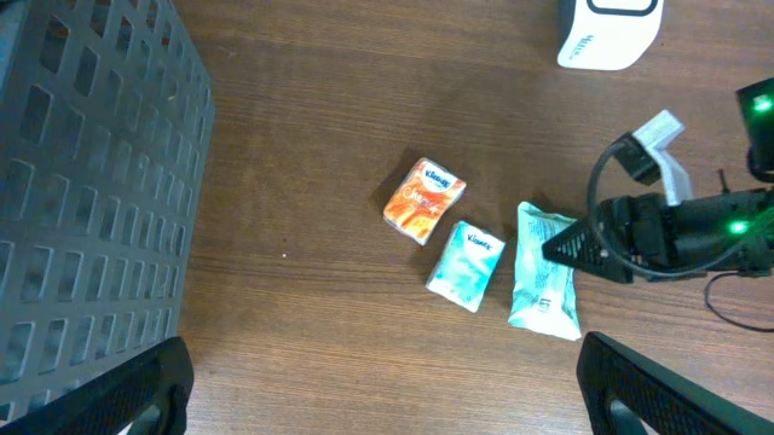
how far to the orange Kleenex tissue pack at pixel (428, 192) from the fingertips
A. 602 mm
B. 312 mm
B.
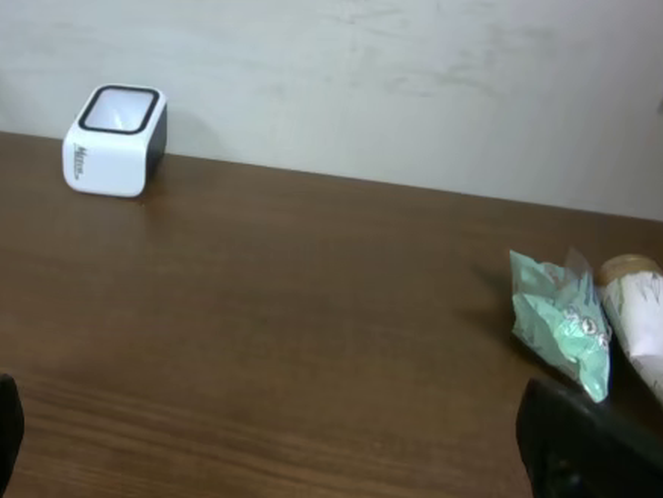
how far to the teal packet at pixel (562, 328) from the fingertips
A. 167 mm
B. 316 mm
B.
